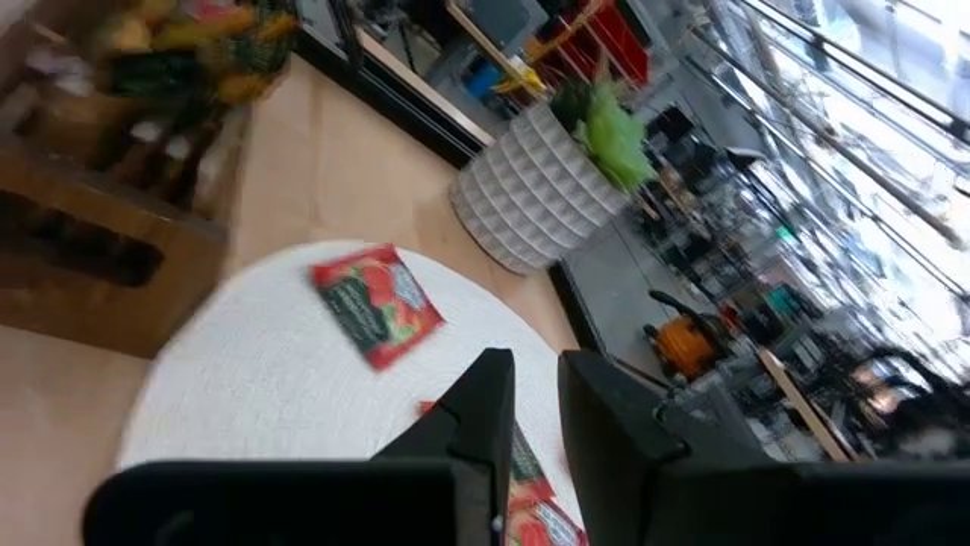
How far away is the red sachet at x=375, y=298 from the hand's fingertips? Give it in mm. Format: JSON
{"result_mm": 187}
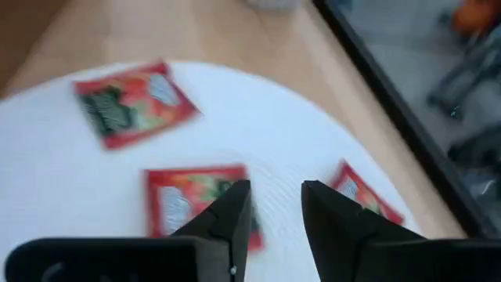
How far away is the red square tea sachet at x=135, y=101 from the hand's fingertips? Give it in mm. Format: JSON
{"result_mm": 149}
